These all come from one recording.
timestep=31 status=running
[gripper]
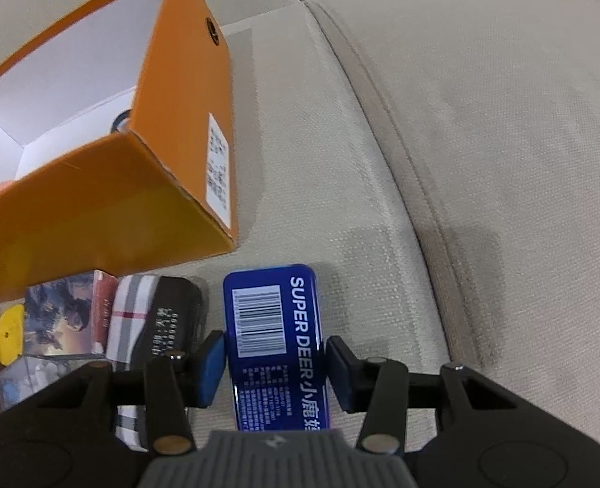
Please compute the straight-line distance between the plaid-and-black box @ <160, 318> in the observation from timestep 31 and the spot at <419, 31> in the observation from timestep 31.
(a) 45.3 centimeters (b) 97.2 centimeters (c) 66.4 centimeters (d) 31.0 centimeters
d
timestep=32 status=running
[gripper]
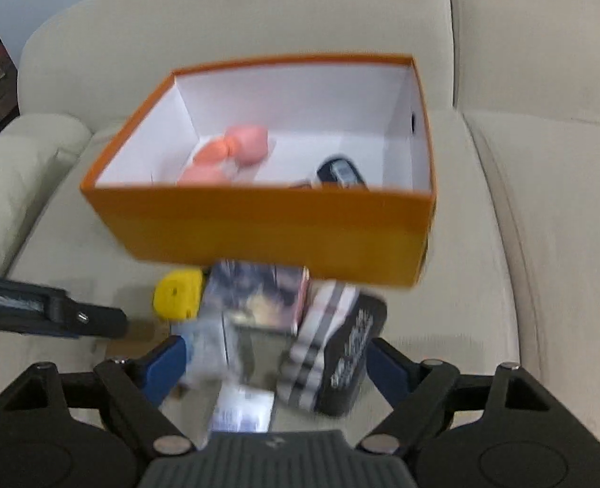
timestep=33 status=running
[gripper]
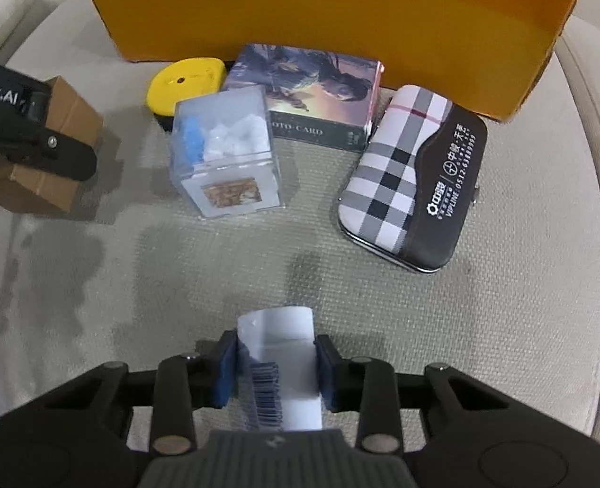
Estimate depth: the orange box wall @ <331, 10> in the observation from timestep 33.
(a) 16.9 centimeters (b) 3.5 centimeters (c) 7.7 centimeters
a
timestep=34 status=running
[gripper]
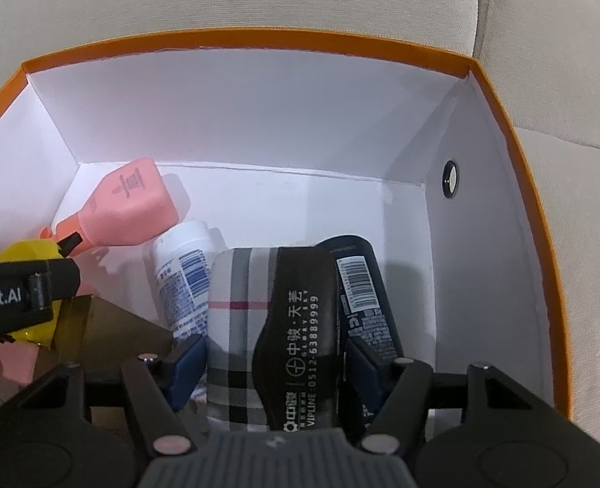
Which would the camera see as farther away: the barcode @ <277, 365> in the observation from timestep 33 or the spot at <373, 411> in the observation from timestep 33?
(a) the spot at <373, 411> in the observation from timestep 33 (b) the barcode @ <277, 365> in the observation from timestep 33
b
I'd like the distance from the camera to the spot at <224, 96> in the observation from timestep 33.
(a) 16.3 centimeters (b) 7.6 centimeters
a
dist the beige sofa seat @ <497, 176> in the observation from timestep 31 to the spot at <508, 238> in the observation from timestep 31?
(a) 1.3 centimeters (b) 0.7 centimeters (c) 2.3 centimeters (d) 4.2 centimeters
d
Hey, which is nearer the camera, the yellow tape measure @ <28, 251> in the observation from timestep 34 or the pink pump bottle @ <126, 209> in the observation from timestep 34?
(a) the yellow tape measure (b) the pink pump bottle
a
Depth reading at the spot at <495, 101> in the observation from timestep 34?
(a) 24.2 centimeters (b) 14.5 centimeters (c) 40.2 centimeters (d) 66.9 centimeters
b
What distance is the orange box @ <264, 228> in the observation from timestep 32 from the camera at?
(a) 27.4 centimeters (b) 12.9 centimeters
a
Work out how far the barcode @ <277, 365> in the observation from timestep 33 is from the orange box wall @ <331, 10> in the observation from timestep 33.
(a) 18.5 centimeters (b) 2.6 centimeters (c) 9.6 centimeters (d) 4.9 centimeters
a
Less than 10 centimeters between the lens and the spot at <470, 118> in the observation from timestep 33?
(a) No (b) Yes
a
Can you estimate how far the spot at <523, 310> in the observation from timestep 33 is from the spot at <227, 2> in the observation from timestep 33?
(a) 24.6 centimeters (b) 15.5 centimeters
a
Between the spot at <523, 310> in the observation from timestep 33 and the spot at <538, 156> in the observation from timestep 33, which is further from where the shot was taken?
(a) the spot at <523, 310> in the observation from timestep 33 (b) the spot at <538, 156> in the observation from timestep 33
b
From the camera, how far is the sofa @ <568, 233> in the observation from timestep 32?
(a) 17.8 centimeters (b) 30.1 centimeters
b
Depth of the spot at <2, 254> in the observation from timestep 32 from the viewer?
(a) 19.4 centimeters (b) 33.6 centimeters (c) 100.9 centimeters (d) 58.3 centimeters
b
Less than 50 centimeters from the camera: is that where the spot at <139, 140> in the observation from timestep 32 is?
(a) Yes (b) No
a
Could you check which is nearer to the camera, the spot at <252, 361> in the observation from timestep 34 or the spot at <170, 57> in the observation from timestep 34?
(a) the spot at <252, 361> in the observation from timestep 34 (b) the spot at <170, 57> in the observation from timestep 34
a
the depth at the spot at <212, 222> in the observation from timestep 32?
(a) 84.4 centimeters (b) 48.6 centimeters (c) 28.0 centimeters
c
